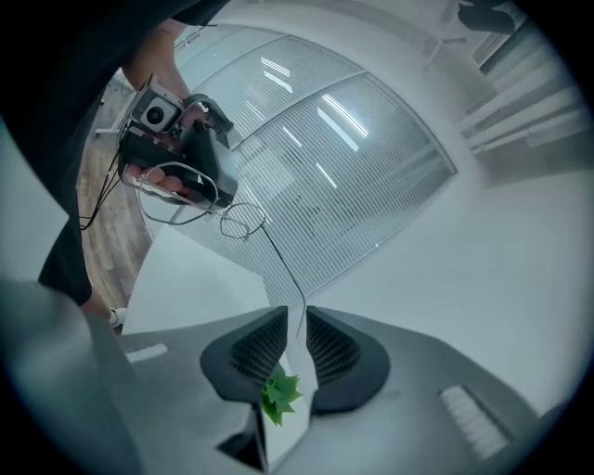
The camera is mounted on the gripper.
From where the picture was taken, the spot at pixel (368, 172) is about 29 in away.
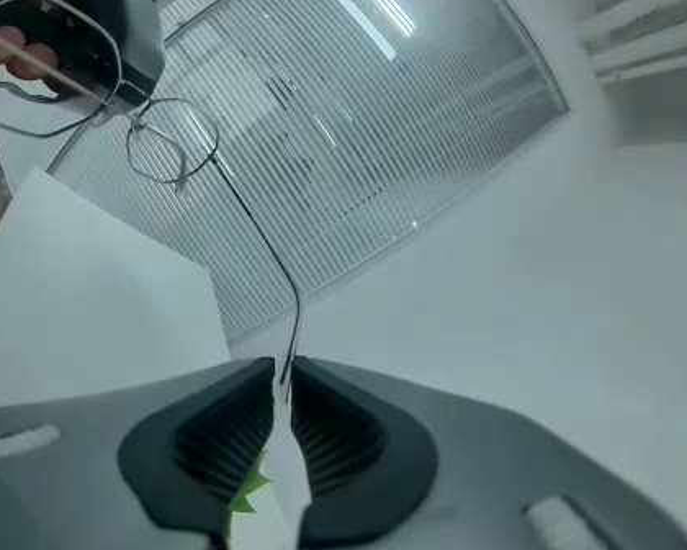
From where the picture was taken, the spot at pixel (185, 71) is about 22 in away.
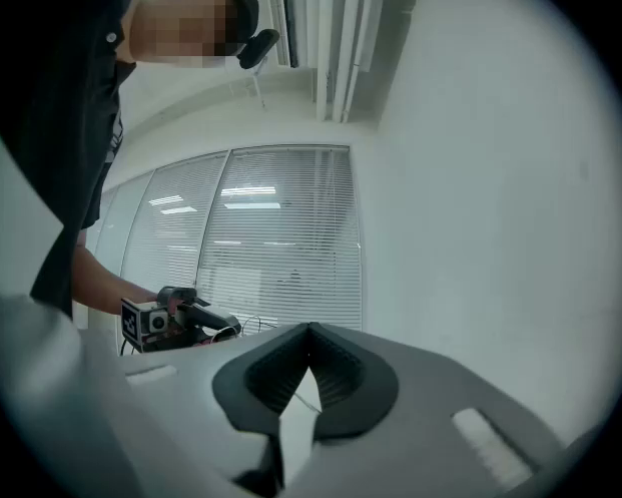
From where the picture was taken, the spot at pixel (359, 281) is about 34 in away.
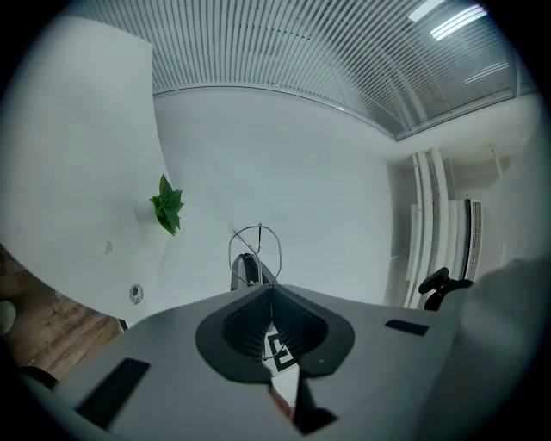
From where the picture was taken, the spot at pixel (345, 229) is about 35 in away.
